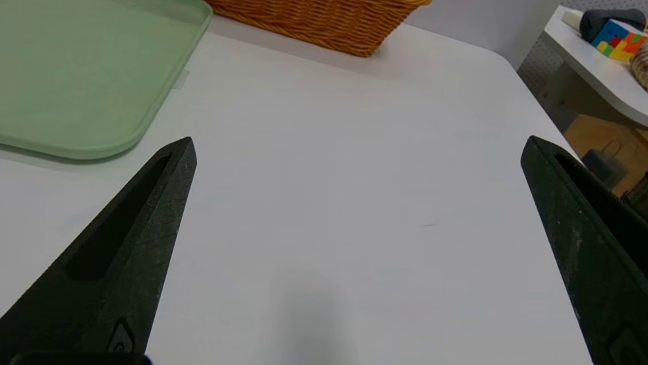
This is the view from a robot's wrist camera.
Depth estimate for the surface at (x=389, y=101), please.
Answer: Estimated at 0.417 meters.
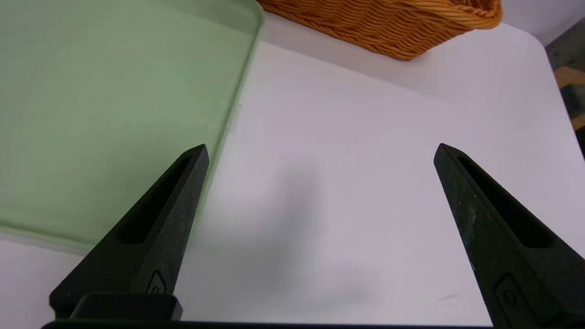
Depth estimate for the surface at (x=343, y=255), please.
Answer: Estimated at 0.220 meters.
